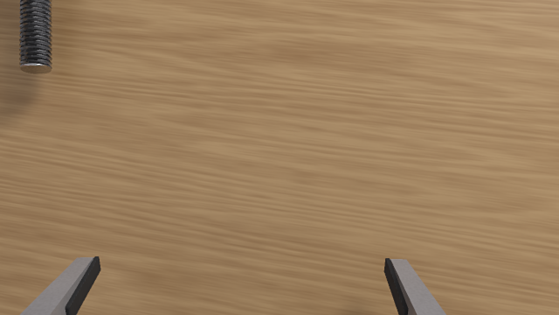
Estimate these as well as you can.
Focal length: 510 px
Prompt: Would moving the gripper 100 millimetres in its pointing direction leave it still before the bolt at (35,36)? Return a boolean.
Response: false

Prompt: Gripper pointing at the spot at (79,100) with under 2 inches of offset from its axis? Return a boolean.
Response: false

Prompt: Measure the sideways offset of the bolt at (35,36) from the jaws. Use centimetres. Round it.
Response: left 8 centimetres

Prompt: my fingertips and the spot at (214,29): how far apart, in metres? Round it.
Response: approx. 0.10 metres

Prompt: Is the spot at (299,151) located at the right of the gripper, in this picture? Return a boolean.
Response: true

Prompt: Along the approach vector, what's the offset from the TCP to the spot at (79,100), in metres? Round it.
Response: approx. 0.06 metres

